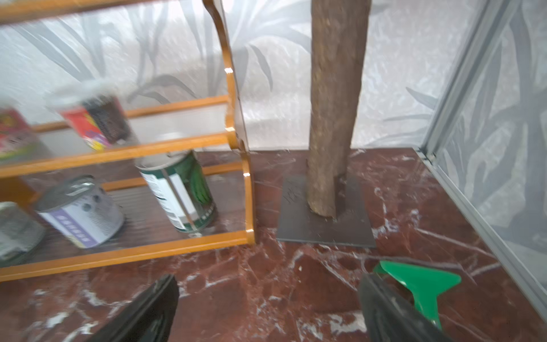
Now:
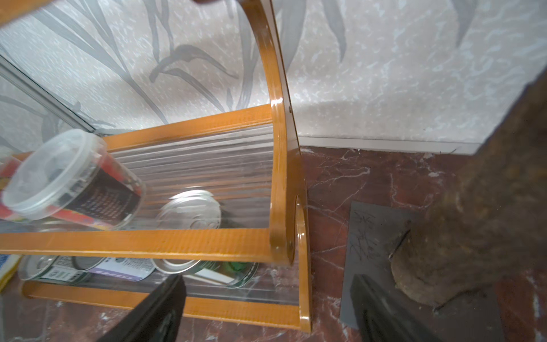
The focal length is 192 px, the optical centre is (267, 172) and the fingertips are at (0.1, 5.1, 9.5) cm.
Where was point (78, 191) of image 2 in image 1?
[94, 105]
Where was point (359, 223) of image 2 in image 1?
[289, 185]
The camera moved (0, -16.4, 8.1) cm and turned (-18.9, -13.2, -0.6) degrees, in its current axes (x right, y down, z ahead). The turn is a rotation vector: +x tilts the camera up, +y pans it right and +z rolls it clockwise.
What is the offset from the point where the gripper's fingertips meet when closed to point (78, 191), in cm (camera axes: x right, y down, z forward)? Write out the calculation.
Same point in image 1: (94, 105)
Lens distortion: small
Without the rotation = (94, 105) rotated by (18.9, 13.2, 0.6) degrees = (141, 40)
Parallax in y = 40 - 191 = -151 px
Pixels from centre = 40 - 172 = -132 px
Depth = (focal length × move down - pixels from centre × move ahead) / parallax = (192 × (-16.4) - (-132) × 8.1) / (-151) = (-3148.8 - (-1069.2)) / (-151) = -2079.6 / (-151) = 13.8 cm
Right of the camera = (x - centre x) × depth / focal length = (78 - 267) × 13.8 / 192 = -13.6 cm
Down from the camera = (y - centre y) × depth / focal length = (191 - 172) × 13.8 / 192 = 1.4 cm
Offset = (right, down, depth) - fingertips = (-13.6, 1.4, 13.8) - (0.1, 5.1, 9.5) = (-13.7, -3.7, 4.3) cm
Between the fingers? no
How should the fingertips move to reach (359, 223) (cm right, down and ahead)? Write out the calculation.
Same point in image 1: (289, 185)
Lens distortion: small
Without the rotation = (289, 185) rotated by (18.9, 13.2, 0.6) degrees = (338, 120)
Parallax in y = 120 - 223 = -103 px
Pixels from centre = 120 - 172 = -52 px
Depth = (focal length × move down - pixels from centre × move ahead) / parallax = (192 × (-16.4) - (-52) × 8.1) / (-103) = (-3148.8 - (-421.2)) / (-103) = -2727.6 / (-103) = 26.5 cm
Right of the camera ≈ 12.8 cm
Down from the camera ≈ 6.6 cm
Offset = (right, down, depth) - fingertips = (12.8, 6.6, 26.5) - (0.1, 5.1, 9.5) = (12.7, 1.5, 17.0) cm
Between the fingers? no
